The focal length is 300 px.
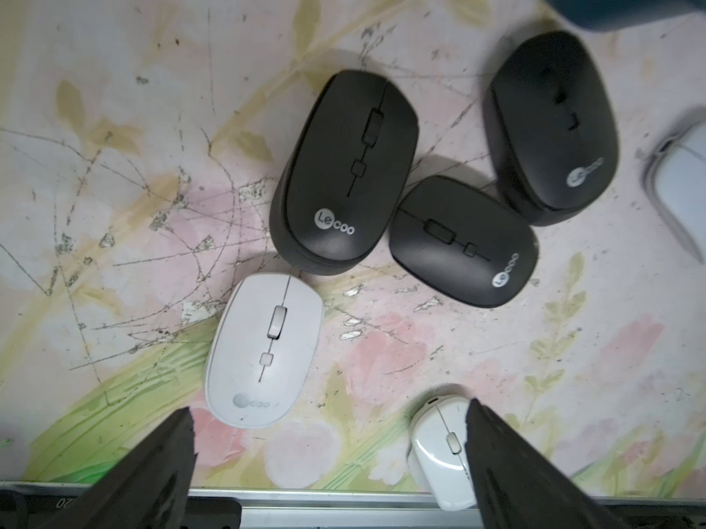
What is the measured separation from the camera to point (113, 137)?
0.132 metres

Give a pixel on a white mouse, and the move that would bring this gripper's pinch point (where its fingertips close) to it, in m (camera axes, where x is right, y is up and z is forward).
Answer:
[265,351], offset (-0.041, 0.004, 0.064)

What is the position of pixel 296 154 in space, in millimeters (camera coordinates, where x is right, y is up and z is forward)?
(-27, 48, 135)

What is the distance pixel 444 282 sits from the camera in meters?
0.175

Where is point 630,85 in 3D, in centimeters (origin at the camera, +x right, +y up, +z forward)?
(16.6, 10.1, 19.0)

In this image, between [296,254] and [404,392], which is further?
[404,392]

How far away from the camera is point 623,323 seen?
26.3cm

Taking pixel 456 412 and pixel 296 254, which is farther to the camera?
pixel 456 412

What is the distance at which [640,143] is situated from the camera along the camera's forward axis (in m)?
0.206

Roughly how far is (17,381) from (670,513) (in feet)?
2.086

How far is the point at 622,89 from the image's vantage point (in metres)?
0.189

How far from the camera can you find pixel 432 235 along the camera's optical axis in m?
0.167

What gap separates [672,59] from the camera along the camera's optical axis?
0.191m

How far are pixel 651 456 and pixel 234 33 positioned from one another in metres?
0.520

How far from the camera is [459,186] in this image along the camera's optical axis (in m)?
0.164

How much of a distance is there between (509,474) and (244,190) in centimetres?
15.2

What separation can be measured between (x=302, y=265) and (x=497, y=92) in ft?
0.425

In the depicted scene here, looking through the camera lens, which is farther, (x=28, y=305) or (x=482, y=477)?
(x=28, y=305)
